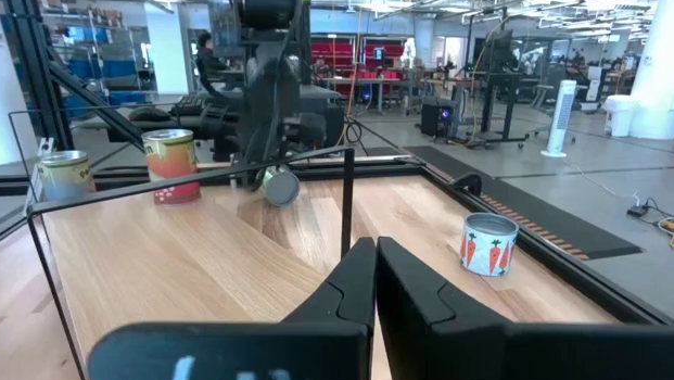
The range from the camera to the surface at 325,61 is 424.9 centimetres.
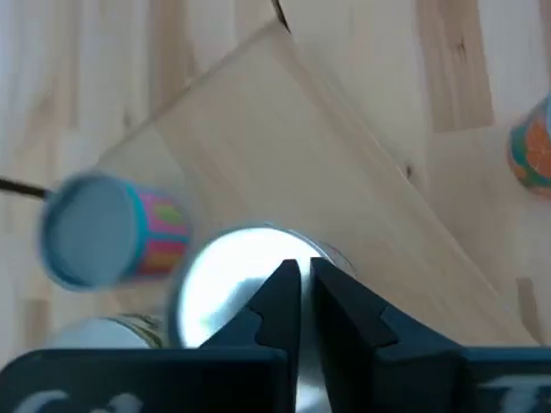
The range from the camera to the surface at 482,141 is 24.9 centimetres.
